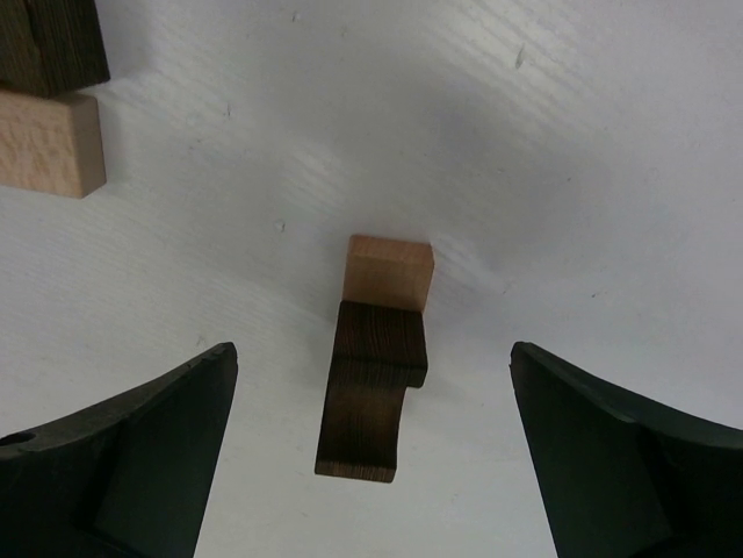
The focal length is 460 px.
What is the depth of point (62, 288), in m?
0.18
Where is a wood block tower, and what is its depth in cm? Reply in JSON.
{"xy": [374, 384], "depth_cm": 14.3}
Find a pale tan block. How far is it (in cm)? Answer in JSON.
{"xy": [391, 270], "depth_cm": 15.5}
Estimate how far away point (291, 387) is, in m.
0.20
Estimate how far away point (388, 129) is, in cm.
14.3
